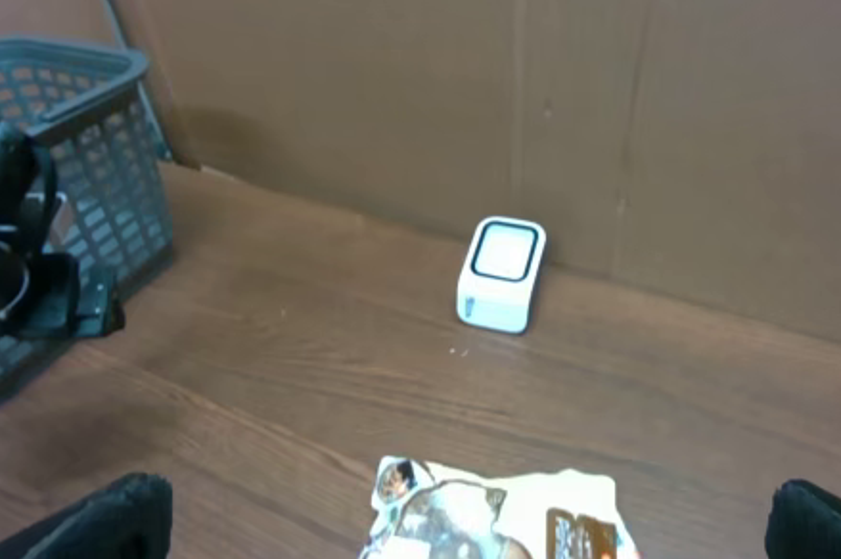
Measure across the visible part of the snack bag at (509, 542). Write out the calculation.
True size ≈ 23.0 cm
Edges: (368, 542), (631, 542)
Size in pixels = 631 - 368 = 263 px
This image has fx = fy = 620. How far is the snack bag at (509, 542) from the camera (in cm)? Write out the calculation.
Distance from the camera = focal length · true size / size in pixels = 620 · 23.0 / 263 = 54.2 cm
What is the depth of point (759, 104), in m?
0.61
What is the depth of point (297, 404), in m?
0.69
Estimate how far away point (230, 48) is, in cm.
92.2
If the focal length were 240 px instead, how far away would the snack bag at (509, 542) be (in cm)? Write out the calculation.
Distance from the camera = focal length · true size / size in pixels = 240 · 23.0 / 263 = 21.0 cm
